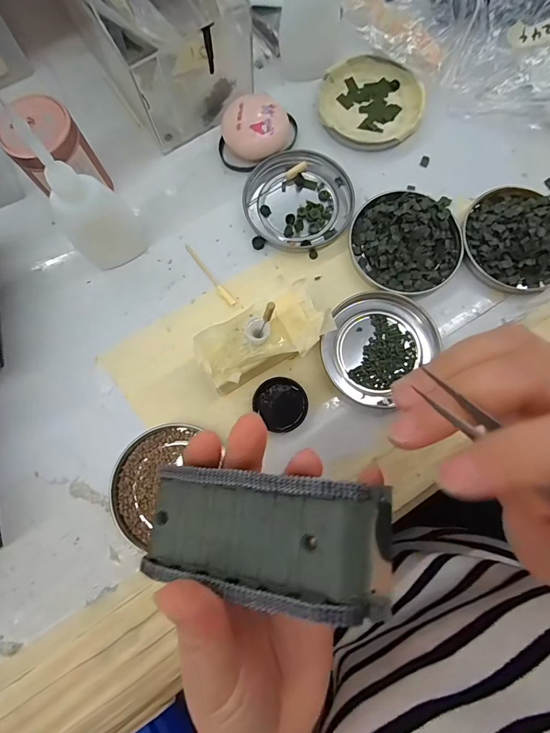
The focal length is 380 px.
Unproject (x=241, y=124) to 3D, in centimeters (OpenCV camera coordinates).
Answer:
(-2.4, -17.4, 27.2)

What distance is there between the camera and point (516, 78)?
28.4 cm

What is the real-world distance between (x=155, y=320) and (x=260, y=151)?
14.7cm

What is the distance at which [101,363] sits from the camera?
0.263 meters

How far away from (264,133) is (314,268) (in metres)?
0.103

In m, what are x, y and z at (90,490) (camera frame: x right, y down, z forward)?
(-0.121, 0.081, 0.248)

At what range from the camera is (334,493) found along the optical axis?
0.420ft

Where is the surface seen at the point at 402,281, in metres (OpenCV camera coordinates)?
(0.090, -0.060, 0.266)

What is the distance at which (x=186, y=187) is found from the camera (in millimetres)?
290

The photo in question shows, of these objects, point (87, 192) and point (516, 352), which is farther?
point (87, 192)

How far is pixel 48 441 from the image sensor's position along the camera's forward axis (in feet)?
0.835

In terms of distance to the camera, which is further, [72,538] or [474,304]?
[474,304]

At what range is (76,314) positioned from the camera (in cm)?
27.2

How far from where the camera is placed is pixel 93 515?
0.245m

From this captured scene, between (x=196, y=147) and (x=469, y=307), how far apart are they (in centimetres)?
24.0

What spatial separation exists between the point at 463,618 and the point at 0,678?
27.1cm

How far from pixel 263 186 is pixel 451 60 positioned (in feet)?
0.572

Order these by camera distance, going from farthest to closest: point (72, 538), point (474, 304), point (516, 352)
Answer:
1. point (474, 304)
2. point (72, 538)
3. point (516, 352)

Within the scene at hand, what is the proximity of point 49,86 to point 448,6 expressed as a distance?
320 mm

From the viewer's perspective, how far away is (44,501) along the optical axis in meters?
0.244

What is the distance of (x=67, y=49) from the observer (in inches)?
12.43

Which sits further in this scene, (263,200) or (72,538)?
(263,200)

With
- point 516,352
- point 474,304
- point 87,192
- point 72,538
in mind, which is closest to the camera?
point 516,352
